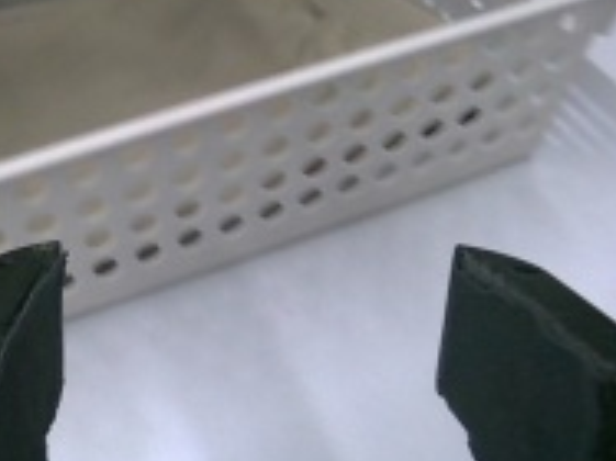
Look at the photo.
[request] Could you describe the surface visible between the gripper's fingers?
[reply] It is a smooth, pale surface with a whitish, slightly bluish appearance.
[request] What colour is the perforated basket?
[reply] The perforated basket is white or off-white.
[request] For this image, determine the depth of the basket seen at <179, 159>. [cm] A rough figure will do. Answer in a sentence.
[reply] Its depth is about 21 cm.
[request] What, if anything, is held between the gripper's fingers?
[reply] Nothing.
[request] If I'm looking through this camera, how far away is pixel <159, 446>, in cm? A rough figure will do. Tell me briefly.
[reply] Roughly 22 cm.
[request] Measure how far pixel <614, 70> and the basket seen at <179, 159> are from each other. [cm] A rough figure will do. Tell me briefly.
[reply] roughly 23 cm
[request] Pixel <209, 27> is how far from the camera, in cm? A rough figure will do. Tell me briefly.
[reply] Somewhere near 35 cm.
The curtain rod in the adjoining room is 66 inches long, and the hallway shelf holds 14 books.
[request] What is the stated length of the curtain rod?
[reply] 66 inches.
